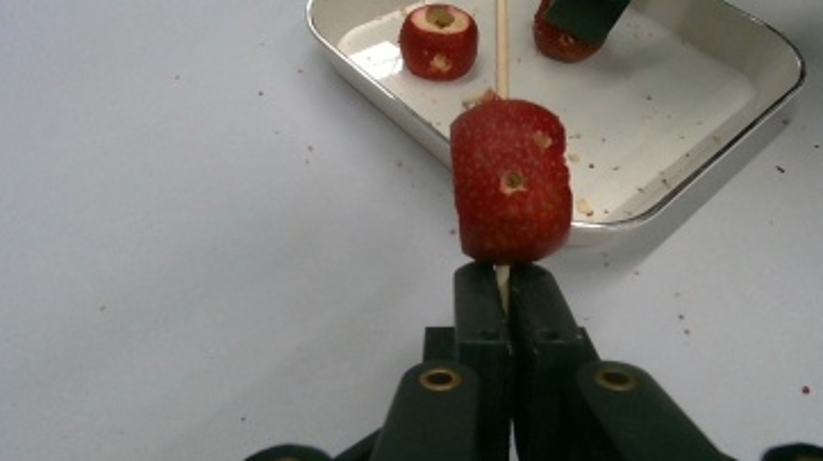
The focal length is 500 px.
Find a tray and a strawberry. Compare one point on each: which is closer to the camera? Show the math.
Tray: pixel (667, 107), depth ≈ 19.0 cm
Strawberry: pixel (510, 169), depth ≈ 8.2 cm
Depths: 8.2 < 19.0
Closer to the camera: strawberry
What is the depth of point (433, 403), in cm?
6.3
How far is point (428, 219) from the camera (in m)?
0.155
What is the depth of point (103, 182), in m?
0.153
